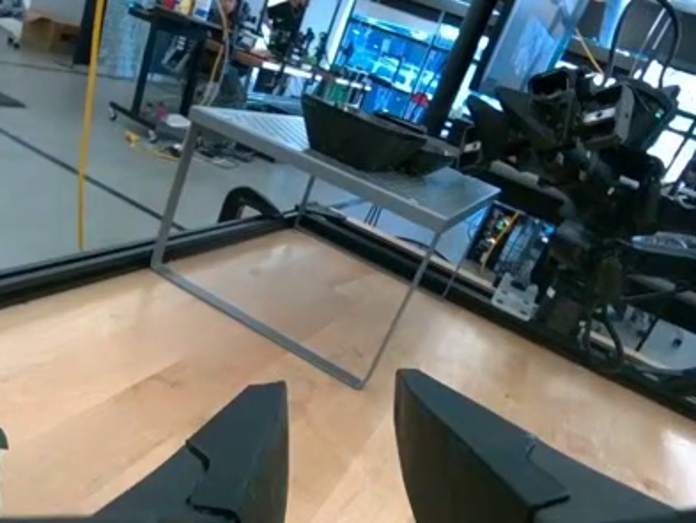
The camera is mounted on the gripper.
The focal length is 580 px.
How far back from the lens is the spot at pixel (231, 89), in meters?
I'd estimate 4.84m.
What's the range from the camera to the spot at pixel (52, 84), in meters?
Roughly 4.96m from the viewpoint.
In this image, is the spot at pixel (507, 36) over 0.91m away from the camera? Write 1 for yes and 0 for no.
1
